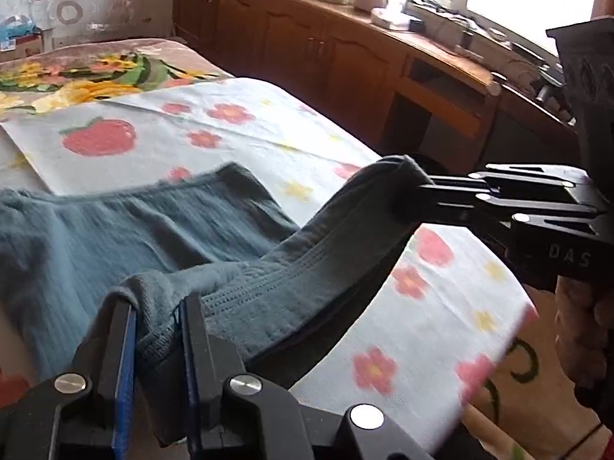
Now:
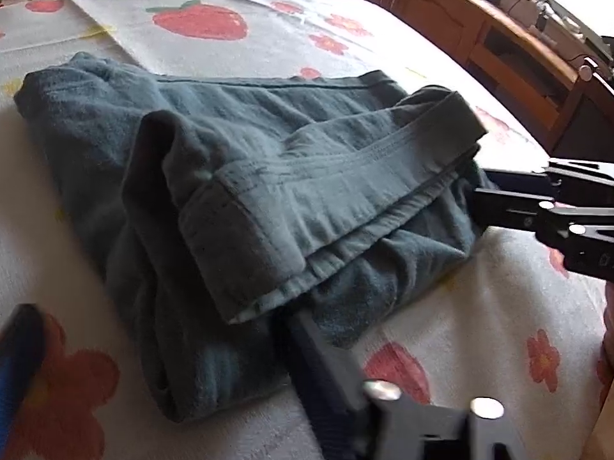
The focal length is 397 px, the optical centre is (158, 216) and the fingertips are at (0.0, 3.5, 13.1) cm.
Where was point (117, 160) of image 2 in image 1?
[23, 266]
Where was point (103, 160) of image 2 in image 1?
[16, 266]
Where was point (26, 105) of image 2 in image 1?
out of view
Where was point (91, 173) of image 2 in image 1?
[10, 274]
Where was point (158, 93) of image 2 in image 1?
[54, 216]
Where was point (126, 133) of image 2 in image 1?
[28, 248]
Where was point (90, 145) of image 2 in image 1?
[8, 257]
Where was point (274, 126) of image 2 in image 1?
[135, 227]
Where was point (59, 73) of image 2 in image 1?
out of view
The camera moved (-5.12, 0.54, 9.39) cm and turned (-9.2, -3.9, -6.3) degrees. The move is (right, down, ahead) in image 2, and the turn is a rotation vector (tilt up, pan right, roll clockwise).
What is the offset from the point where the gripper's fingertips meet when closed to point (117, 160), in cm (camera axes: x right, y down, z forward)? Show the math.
In image 1: (23, 266)
Lens distortion: too large to triangulate
Depth ≈ 13.6 cm
Right of the camera = (x - centre x) × depth / focal length = (117 - 158) × 13.6 / 397 = -1.4 cm
Down from the camera = (y - centre y) × depth / focal length = (160 - 216) × 13.6 / 397 = -1.9 cm
Offset = (right, down, depth) - fingertips = (-1.4, -1.9, 13.6) - (0.0, 3.5, 13.1) = (-1.4, -5.4, 0.5) cm
If I closed now, would that point be between the fingertips? no
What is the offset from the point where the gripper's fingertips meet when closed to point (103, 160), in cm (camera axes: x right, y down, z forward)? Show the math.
In image 1: (16, 266)
Lens distortion: too large to triangulate
Depth ≈ 13.7 cm
Right of the camera = (x - centre x) × depth / focal length = (103 - 158) × 13.7 / 397 = -1.9 cm
Down from the camera = (y - centre y) × depth / focal length = (160 - 216) × 13.7 / 397 = -1.9 cm
Offset = (right, down, depth) - fingertips = (-1.9, -1.9, 13.7) - (0.0, 3.5, 13.1) = (-1.9, -5.4, 0.6) cm
If I closed now, would that point be between the fingertips? no
